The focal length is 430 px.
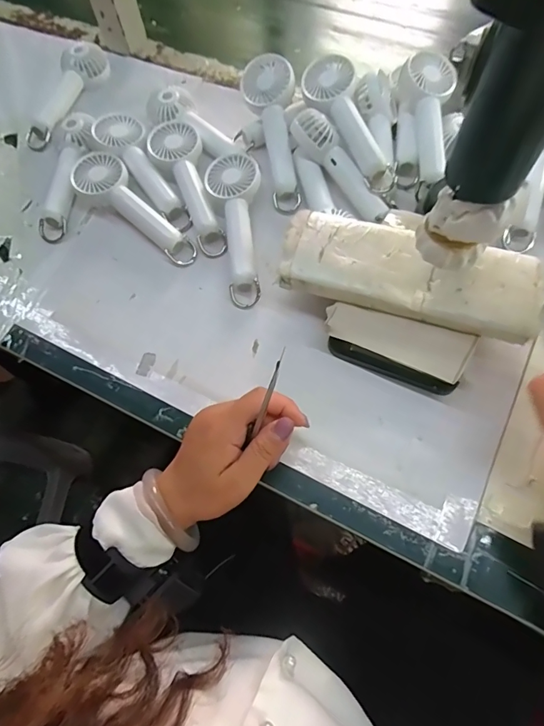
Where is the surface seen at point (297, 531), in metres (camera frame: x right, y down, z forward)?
(0.053, 0.344, 0.871)

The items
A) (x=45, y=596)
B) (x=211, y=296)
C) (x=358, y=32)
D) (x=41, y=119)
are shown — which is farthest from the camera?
(x=358, y=32)

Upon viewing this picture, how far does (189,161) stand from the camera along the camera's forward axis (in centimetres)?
46.0

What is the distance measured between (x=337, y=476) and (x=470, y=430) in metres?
0.118

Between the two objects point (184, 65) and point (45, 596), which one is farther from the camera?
point (184, 65)

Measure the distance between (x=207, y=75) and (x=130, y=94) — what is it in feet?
0.331

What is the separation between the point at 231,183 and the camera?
1.444 feet

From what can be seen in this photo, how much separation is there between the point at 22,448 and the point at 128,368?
2.096 feet

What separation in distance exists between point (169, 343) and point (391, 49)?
495 millimetres

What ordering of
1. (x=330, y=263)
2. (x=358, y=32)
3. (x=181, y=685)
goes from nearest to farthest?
(x=181, y=685) → (x=330, y=263) → (x=358, y=32)

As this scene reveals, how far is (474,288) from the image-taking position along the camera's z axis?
13.67 inches

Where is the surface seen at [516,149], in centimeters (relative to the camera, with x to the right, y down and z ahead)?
(12.6, -11.0, 21.9)

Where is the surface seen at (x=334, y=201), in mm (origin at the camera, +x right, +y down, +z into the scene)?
(64, -164, 433)

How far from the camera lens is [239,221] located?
1.394 feet

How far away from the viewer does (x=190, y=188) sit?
449mm

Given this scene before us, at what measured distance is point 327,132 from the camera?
437 millimetres

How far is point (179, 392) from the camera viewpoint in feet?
1.278

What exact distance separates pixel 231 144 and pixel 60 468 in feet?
2.676

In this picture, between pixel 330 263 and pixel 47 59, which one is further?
pixel 47 59

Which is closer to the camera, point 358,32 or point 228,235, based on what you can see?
point 228,235

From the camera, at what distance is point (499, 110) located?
20.7 cm

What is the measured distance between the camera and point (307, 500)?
1.128ft

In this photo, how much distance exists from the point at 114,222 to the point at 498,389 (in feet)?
1.352
